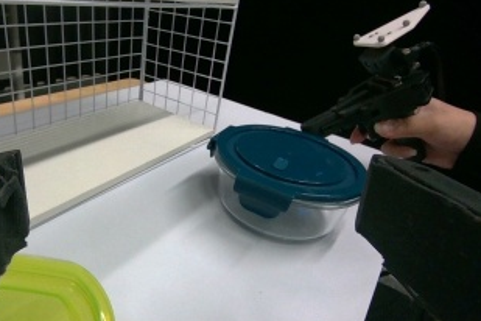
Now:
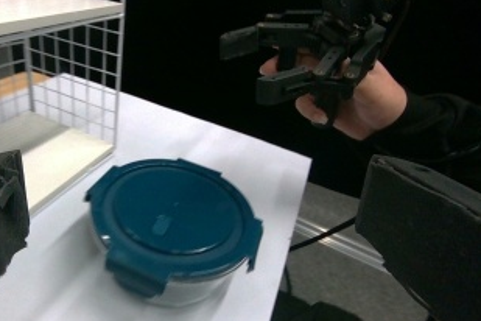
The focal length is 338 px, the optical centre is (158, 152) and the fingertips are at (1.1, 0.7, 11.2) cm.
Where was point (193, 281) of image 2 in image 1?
[315, 204]
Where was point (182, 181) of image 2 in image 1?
[294, 141]
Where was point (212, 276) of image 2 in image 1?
[333, 204]
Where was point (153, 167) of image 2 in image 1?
[265, 130]
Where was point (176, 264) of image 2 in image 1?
[299, 188]
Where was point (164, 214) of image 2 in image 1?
[282, 157]
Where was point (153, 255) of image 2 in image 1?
[276, 180]
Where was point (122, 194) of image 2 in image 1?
[243, 142]
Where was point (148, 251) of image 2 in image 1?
[272, 178]
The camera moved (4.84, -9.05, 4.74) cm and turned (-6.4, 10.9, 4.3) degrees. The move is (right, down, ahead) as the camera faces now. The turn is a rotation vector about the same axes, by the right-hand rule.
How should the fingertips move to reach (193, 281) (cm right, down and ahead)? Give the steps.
Same point in image 1: (315, 204)
Lens distortion: small
Corrected for the turn = (315, 204) rotated by (6.4, -10.9, -4.3) degrees = (243, 155)
Shift in y = 155 - 281 = -126 px
Pixels from centre = 155 - 152 = 3 px
Depth = (focal length * move down - pixels from centre * move ahead) / shift = (338 * (-9.05) - 3 * 4.74) / (-126) = (-3058.9 - 14.22) / (-126) = -3073.12 / (-126) = 24.4 cm
Right of the camera = (x - centre x) * depth / focal length = (193 - 158) * 24.4 / 338 = 2.5 cm
Down from the camera = (y - centre y) * depth / focal length = (281 - 152) * 24.4 / 338 = 9.3 cm
From the fingertips = (right, down, depth) - fingertips = (2.5, 9.3, 24.4) - (1.1, 0.7, 11.2) = (1.4, 8.6, 13.2) cm
If I closed now, would that point be between the fingertips? no
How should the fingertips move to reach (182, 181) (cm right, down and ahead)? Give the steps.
Same point in image 1: (294, 141)
Lens distortion: small
Corrected for the turn = (294, 141) rotated by (6.4, -10.9, -4.3) degrees = (222, 97)
Shift in y = 97 - 181 = -84 px
Pixels from centre = 97 - 152 = -55 px
Depth = (focal length * move down - pixels from centre * move ahead) / shift = (338 * (-9.05) - (-55) * 4.74) / (-84) = (-3058.9 - (-260.7)) / (-84) = -2798.2 / (-84) = 33.3 cm
Right of the camera = (x - centre x) * depth / focal length = (182 - 158) * 33.3 / 338 = 2.4 cm
Down from the camera = (y - centre y) * depth / focal length = (181 - 152) * 33.3 / 338 = 2.9 cm
From the fingertips = (right, down, depth) - fingertips = (2.4, 2.9, 33.3) - (1.1, 0.7, 11.2) = (1.3, 2.2, 22.1) cm
If I closed now, would that point be between the fingertips? no
